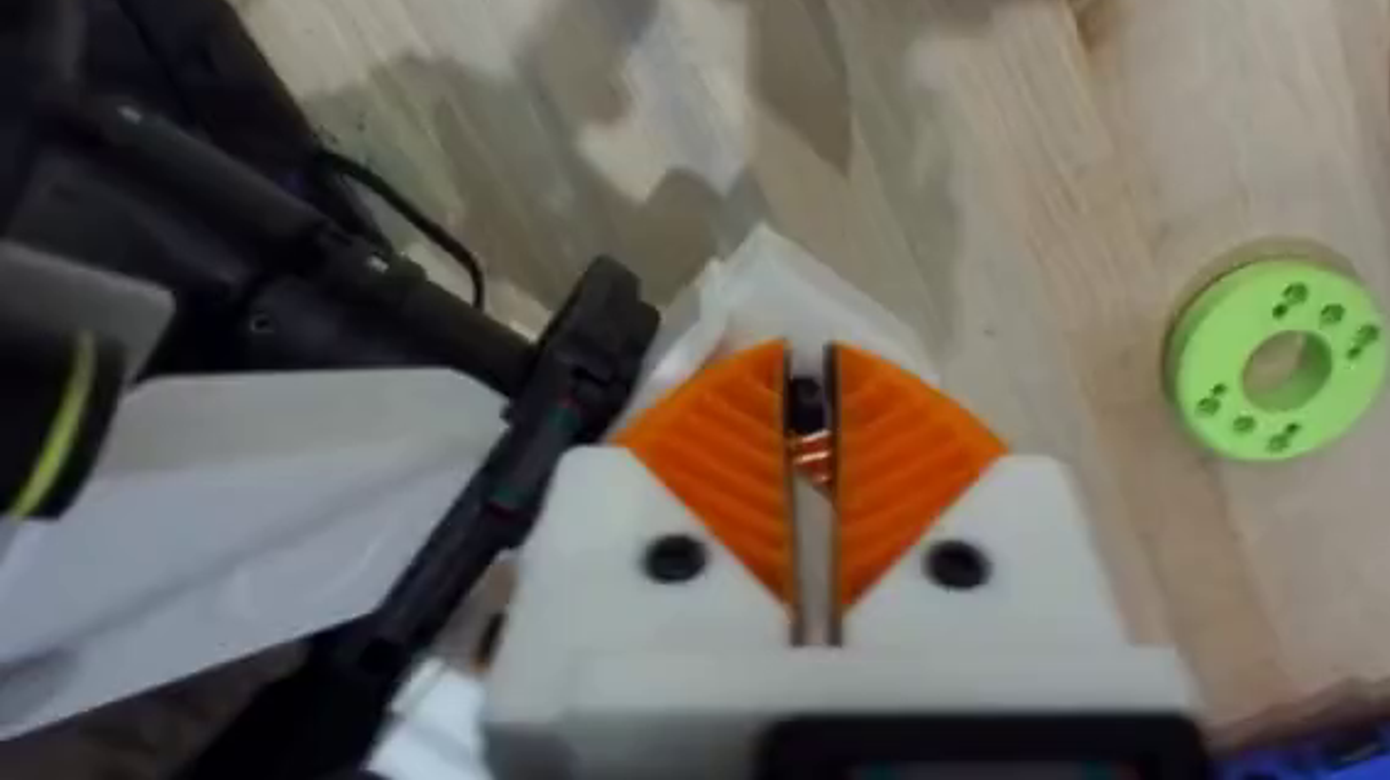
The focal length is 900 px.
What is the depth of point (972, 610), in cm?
12.6
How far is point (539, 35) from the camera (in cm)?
34.3
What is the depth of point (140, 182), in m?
0.175
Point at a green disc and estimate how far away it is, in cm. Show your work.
Location: (1281, 341)
Edges: (1177, 409), (1378, 308)
Size in pixels = √((1378 - 1177)² + (409 - 308)²) = 225 px
Actual size ≈ 8.9 cm
Depth = focal length · actual size / size in pixels = 900 · 8.9 / 225 = 35.6 cm
